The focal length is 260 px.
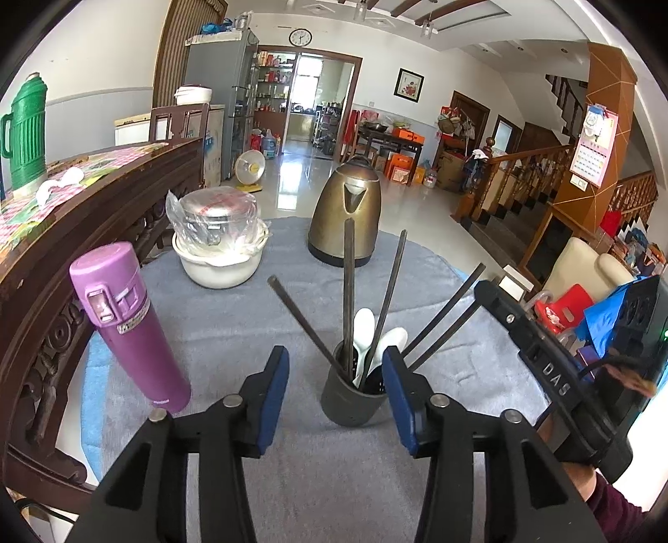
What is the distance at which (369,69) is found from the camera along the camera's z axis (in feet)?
10.399

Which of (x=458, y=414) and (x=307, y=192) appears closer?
(x=458, y=414)

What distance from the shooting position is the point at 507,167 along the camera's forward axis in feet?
7.886

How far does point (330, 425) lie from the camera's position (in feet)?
0.961

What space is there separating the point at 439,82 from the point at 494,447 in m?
5.303

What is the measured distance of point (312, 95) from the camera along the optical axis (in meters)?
3.665

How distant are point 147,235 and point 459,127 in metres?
5.403

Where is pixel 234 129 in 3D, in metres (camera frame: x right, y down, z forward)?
(-1.084, -1.728, 2.283)

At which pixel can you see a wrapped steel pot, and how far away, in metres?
(217,251), 0.378 metres

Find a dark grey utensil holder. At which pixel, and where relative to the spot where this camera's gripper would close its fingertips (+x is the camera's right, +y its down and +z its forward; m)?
(351, 401), offset (0.019, 0.086, 0.120)

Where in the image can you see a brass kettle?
(345, 214)

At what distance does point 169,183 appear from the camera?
546 millimetres

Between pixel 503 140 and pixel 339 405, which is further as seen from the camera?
pixel 503 140

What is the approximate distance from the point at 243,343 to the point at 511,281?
2.045 meters

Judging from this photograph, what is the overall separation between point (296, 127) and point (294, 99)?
0.574 metres

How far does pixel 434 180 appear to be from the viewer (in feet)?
13.610

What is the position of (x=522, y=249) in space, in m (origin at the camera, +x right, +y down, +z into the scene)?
(1.989, -0.386, 2.143)

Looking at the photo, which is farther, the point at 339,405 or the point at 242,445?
the point at 339,405

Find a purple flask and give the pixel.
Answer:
[125, 326]

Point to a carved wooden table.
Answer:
[105, 217]

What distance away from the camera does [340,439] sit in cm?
28.0

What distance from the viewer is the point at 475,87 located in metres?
3.263
